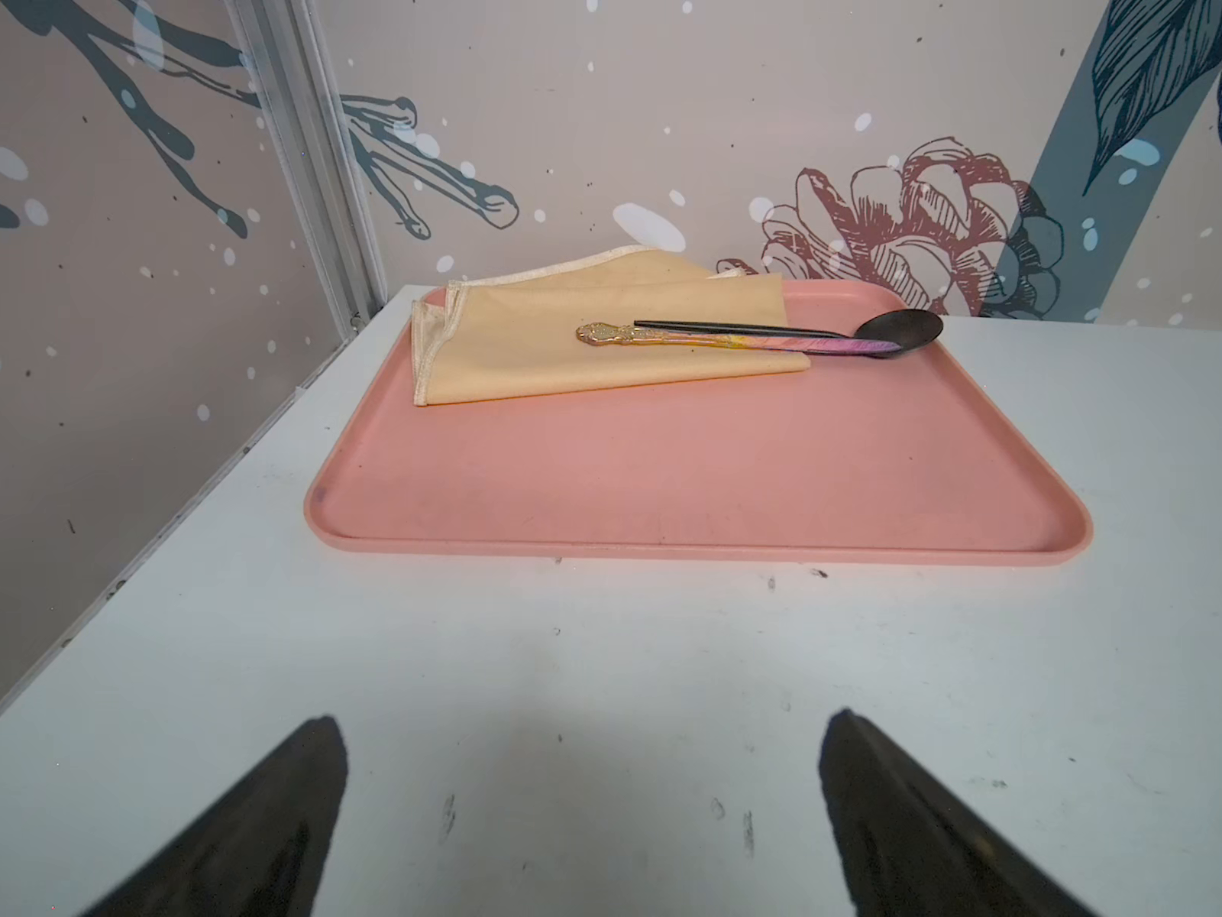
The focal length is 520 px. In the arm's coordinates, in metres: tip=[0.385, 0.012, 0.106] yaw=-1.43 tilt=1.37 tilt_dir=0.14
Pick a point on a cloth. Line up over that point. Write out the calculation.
Cloth: at (494, 345)
Going straight down, the gripper lands at: (586, 895)
Error right in the image ≈ -0.060 m
Error up in the image ≈ 0.283 m
Image right, in the arm's axes = (cos(yaw), sin(yaw)) = (cos(-1.43), sin(-1.43)) = (0.140, -0.990)
Image up, in the arm's axes = (-sin(yaw), cos(yaw)) = (0.990, 0.140)
Move = error right × image right + error up × image up = -0.060 × (0.140, -0.990) + 0.283 × (0.990, 0.140) = (0.272, 0.099) m
New position = tip + move = (0.385, 0.012) + (0.272, 0.099) = (0.657, 0.111) m
Distance to move = √(0.272² + 0.099²) = 0.289 m
Lined up to begin with (within 0.02 m)? 0.289 ≥ 0.02, so no
